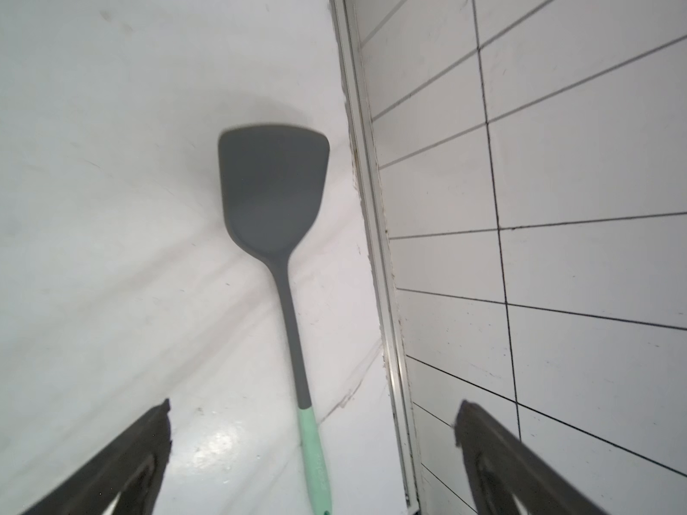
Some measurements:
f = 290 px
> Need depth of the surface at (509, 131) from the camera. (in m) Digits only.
0.221
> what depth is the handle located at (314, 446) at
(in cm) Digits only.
24.4
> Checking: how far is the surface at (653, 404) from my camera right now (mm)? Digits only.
184
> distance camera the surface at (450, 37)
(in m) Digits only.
0.245
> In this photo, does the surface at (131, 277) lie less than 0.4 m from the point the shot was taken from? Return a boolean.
true
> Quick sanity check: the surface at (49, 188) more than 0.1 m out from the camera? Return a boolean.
true
